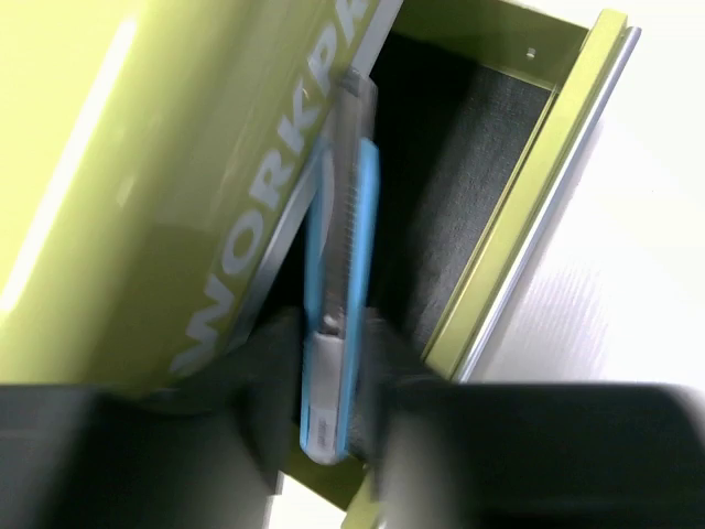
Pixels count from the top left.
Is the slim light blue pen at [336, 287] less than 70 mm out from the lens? No.
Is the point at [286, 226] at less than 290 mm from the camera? Yes.
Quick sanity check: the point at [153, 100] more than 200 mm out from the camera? No.
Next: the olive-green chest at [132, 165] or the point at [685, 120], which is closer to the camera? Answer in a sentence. That would be the olive-green chest at [132, 165].
